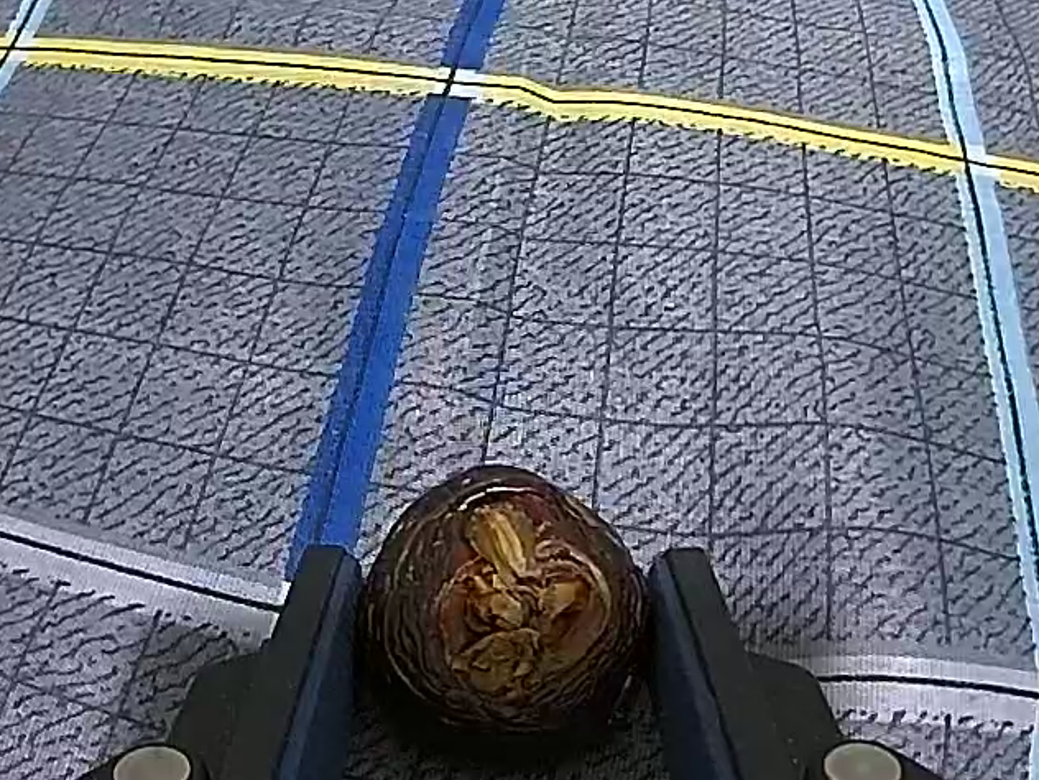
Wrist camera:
### Is the breadth of the small dark brown fruit at [502, 604] smaller than 10 millimetres?
no

### How far into the scene is the small dark brown fruit at [502, 604], counting from the camera? Use millimeters. Reply in plain English.
Along the camera's viewing axis, the small dark brown fruit at [502, 604] is 106 millimetres out.

